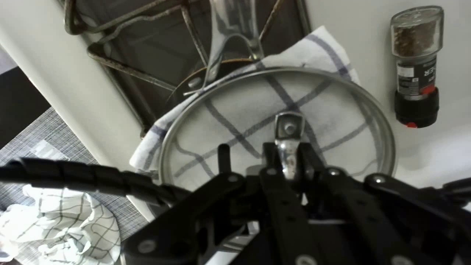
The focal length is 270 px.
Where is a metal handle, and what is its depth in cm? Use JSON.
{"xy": [290, 120], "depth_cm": 16.6}
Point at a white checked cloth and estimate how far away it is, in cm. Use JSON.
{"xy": [67, 222], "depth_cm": 59.6}
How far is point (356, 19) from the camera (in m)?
0.28
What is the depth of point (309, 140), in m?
0.18
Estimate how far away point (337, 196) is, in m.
0.10
